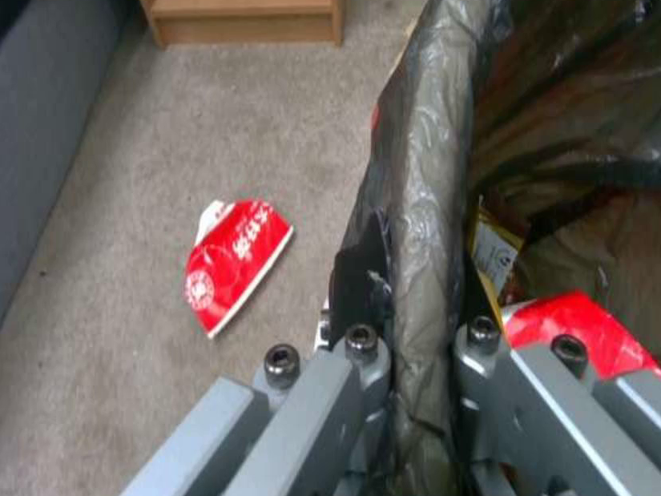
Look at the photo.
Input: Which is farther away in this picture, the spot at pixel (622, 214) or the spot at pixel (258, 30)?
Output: The spot at pixel (258, 30).
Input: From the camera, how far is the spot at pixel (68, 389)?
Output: 0.538 meters.
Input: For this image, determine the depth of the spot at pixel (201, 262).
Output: 0.536 meters.
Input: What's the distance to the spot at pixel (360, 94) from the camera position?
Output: 0.740 meters.
